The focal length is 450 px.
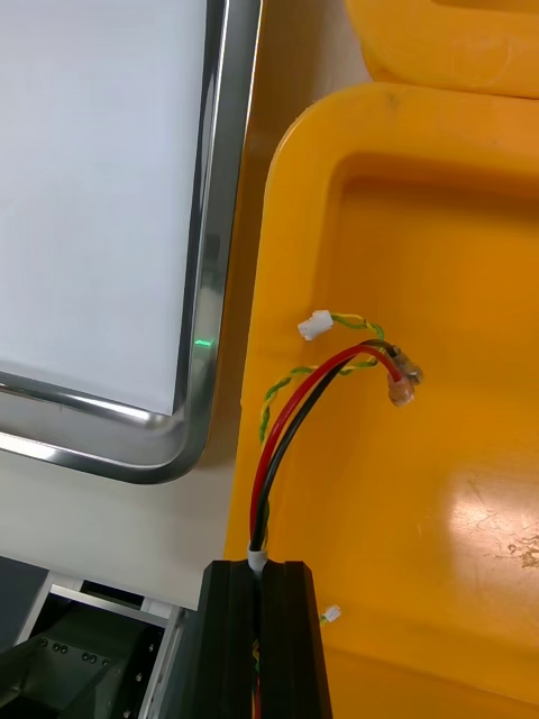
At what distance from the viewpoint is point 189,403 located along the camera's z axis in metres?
0.19

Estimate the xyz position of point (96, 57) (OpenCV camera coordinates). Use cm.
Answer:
(-6.3, -11.7, 17.0)

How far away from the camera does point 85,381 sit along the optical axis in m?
0.23

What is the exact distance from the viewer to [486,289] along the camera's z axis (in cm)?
17.7

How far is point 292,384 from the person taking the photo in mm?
139

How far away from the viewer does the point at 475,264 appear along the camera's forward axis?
17.4 centimetres

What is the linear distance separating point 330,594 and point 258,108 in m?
0.25

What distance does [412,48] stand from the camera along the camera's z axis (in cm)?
9.9

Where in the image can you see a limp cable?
[298, 416]

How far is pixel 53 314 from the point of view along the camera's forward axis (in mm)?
216

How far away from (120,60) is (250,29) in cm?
6.3

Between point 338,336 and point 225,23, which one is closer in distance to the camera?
point 225,23

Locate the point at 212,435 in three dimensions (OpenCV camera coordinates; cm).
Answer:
(-2.4, 3.9, 23.0)

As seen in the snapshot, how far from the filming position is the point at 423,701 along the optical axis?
0.25 metres

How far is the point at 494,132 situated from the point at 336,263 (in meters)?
0.09

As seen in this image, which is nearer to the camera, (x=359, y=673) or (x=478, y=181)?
(x=478, y=181)

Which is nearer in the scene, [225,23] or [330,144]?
[330,144]

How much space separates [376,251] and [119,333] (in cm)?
12.3
